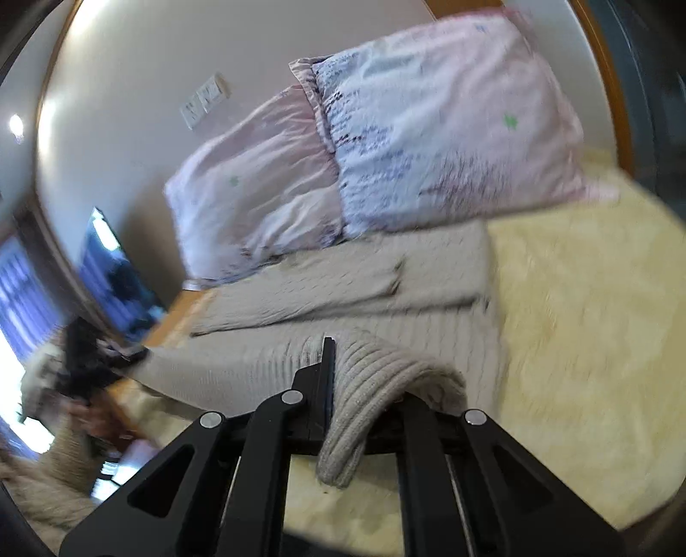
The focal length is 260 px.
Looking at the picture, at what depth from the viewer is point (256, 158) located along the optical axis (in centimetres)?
46.4

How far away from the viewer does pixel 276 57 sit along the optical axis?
1.386ft

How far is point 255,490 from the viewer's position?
4.3 centimetres

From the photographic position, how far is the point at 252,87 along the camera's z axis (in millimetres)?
479

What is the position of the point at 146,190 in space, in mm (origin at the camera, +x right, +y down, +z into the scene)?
(-718, -326, 732)

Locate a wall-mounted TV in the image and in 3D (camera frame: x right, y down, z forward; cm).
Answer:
[115, 274], at (-266.0, -4.4, 224.2)

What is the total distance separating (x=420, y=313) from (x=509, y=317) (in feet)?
0.296

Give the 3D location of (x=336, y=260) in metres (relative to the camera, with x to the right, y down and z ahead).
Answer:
(-0.009, -0.030, 0.438)

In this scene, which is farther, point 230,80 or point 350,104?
point 230,80

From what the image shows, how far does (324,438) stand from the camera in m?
0.068

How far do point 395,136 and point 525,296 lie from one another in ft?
0.931

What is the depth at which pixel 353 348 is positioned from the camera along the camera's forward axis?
0.101 metres

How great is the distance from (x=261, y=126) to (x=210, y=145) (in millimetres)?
137

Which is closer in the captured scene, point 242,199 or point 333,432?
point 333,432

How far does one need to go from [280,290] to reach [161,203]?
685mm

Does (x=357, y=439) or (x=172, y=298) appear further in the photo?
(x=172, y=298)

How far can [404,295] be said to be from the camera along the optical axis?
11.40 inches

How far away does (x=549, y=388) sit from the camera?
0.134 metres
